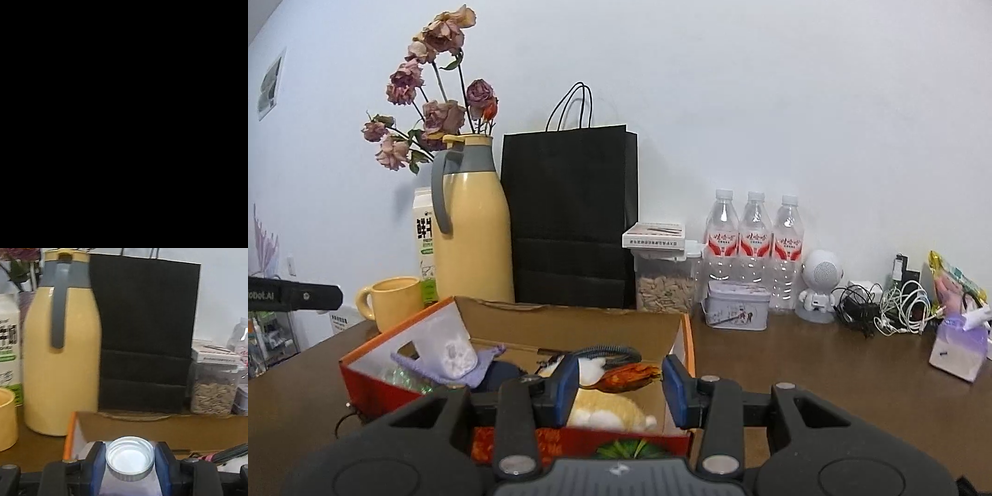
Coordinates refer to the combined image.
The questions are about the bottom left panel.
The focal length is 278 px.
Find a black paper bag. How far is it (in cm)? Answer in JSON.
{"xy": [146, 333], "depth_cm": 56.7}
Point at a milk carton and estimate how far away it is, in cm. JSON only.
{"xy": [1, 344], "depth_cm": 49.8}
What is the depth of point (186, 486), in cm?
9.9
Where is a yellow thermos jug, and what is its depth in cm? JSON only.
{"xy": [61, 359], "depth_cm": 42.2}
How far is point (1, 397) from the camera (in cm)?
43.6
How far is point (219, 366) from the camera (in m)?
0.56
